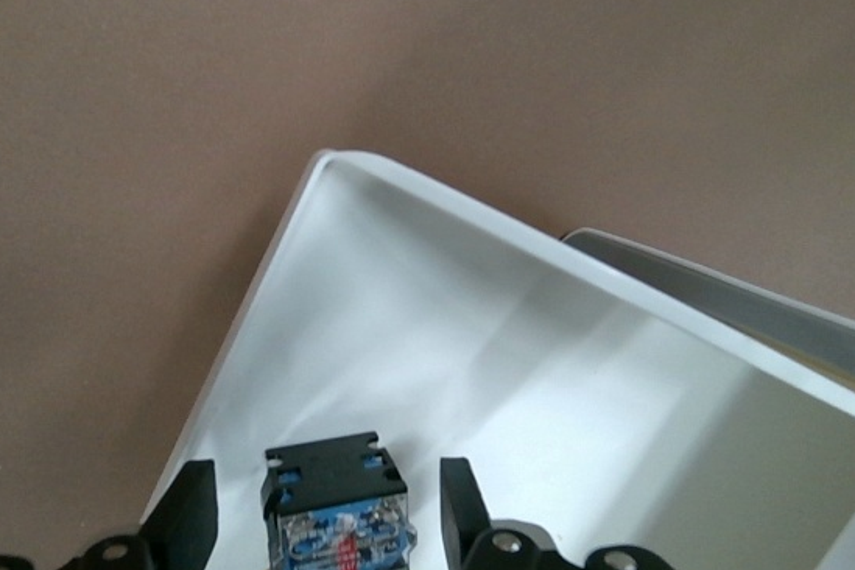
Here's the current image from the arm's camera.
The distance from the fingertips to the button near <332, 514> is 13 mm.
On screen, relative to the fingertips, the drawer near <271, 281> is higher.
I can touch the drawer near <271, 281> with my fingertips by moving 15 mm left, 55 mm up and 5 mm forward.
